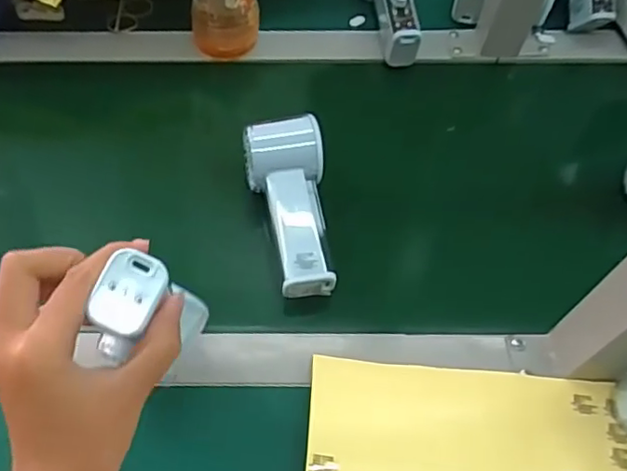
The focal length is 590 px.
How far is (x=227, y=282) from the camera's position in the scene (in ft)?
3.804

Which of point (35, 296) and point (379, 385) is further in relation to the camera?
point (379, 385)

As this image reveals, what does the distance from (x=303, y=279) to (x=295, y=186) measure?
3.15 inches

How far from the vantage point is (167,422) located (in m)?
0.421

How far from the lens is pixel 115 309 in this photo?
262mm

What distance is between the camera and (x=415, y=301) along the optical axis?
0.955 metres

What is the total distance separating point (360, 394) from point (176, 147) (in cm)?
77.9

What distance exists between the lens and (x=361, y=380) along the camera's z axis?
0.403 m

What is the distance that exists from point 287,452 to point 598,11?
510 mm

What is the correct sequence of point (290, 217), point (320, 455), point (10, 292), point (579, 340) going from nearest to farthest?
point (10, 292) < point (320, 455) < point (579, 340) < point (290, 217)

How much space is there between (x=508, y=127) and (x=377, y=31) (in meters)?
0.292

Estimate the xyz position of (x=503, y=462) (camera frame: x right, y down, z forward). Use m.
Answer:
(0.123, 0.149, 0.388)

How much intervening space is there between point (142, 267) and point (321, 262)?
0.195 meters

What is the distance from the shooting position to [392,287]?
38.58 inches

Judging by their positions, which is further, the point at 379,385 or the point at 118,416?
the point at 379,385

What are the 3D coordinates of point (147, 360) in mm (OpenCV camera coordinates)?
(-80, 60, 270)

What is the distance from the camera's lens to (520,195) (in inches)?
33.71

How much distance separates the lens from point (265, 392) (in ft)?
1.424

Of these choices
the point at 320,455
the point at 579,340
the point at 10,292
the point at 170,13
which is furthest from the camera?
the point at 170,13

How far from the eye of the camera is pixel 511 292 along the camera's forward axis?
34.22 inches

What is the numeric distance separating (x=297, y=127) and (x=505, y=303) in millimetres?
511

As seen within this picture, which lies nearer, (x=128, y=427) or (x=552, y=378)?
(x=128, y=427)

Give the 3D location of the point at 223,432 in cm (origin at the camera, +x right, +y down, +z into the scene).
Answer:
(-6.9, 14.9, 42.6)
